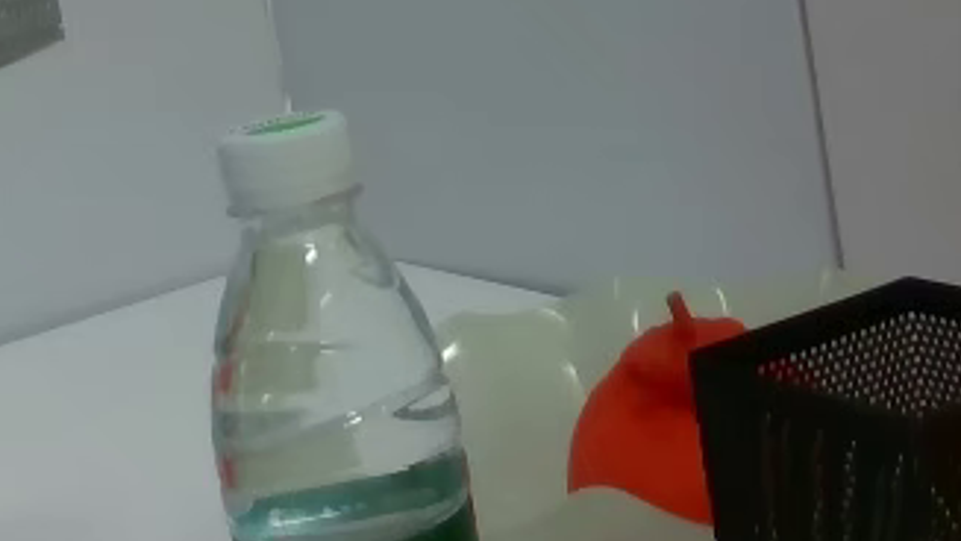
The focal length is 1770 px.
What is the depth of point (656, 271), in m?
0.808
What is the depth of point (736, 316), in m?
0.646
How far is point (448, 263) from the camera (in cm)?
95.5
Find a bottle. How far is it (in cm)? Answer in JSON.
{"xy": [351, 507], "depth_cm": 41.1}
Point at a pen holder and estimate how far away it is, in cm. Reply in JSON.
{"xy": [909, 536], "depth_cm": 36.3}
